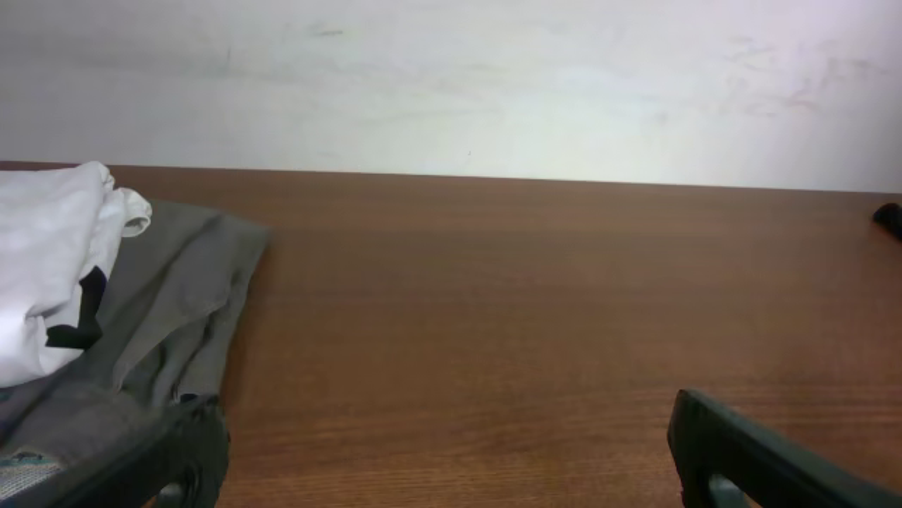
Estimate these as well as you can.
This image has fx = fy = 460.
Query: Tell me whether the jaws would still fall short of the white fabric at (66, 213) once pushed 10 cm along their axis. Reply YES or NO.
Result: YES.
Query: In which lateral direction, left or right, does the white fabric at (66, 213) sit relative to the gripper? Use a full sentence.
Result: The lateral correction needed for the white fabric at (66, 213) is to the left.
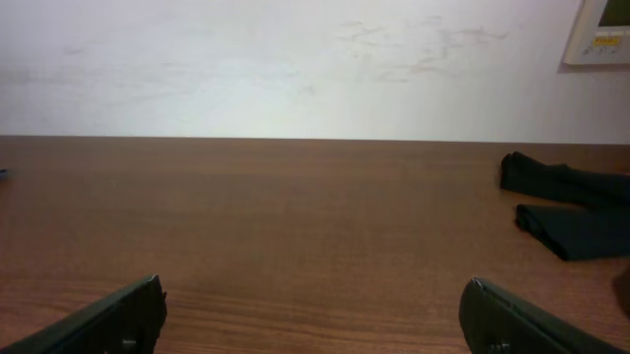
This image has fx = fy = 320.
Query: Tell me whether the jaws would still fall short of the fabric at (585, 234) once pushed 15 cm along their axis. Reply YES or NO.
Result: YES.
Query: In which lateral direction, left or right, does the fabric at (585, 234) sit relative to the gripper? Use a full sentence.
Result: The lateral correction needed for the fabric at (585, 234) is to the right.
